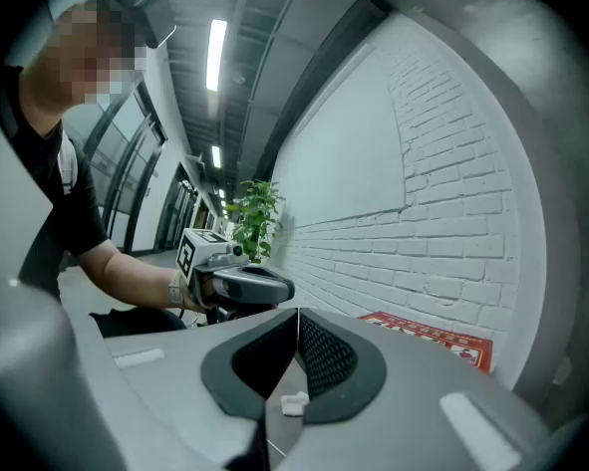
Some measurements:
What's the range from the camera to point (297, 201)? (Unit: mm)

~1436 mm

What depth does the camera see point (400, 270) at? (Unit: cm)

~48.1 cm

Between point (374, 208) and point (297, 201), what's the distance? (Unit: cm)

~89.0 cm

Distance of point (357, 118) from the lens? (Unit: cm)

~82.9 cm

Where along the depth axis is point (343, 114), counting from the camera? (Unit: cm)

~98.7 cm

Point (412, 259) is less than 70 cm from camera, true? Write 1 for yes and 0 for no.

1

